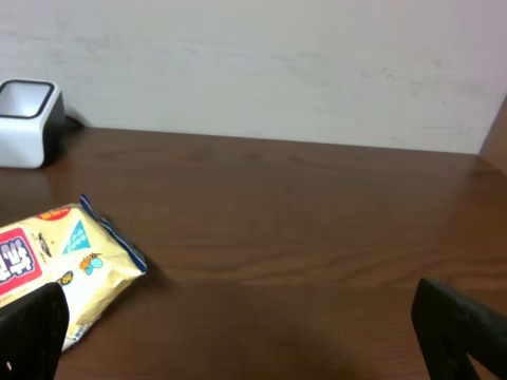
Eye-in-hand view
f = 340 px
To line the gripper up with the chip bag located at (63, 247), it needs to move 5.3 in to the left.
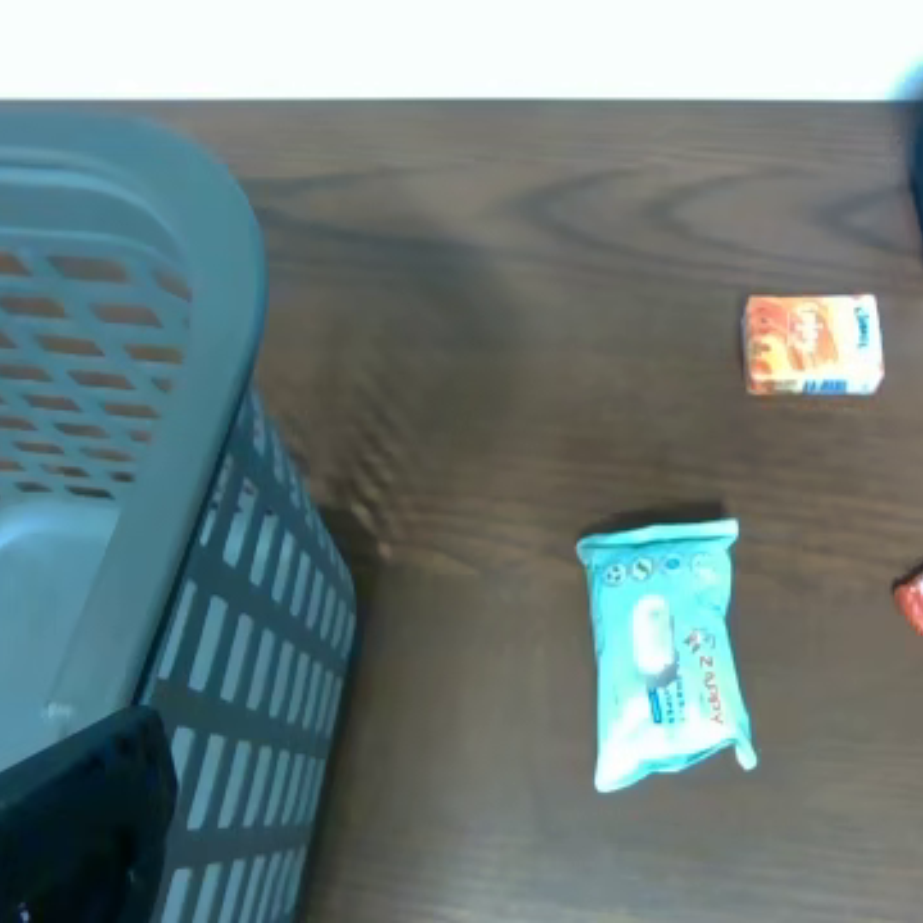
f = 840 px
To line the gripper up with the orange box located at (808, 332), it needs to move 5.6 in to the right.
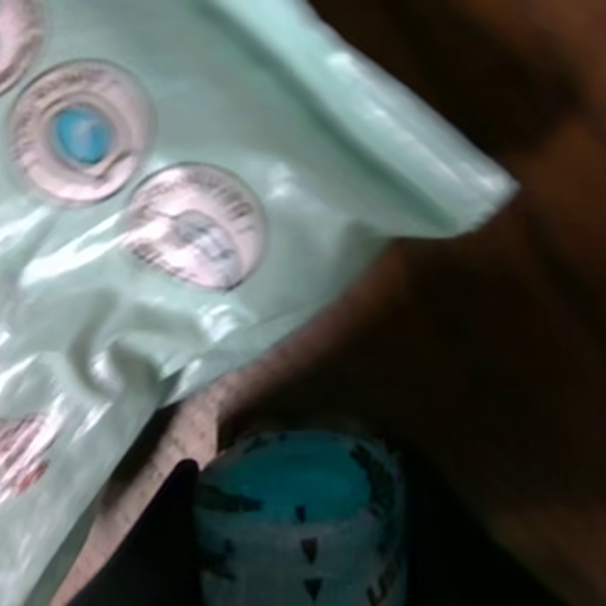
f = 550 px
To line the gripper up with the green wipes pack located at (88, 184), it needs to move 0.8 in to the left.
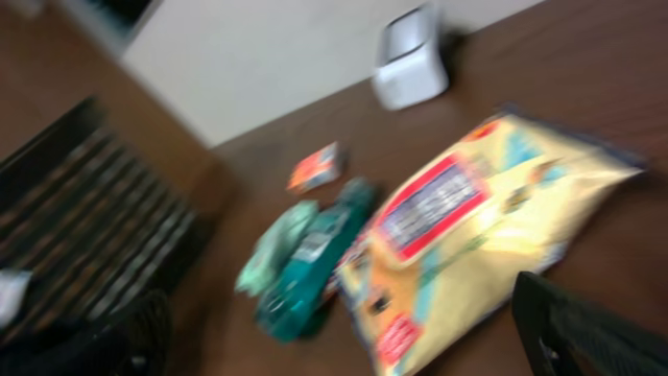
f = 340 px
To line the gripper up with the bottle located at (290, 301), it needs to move 1.4 in to the left.
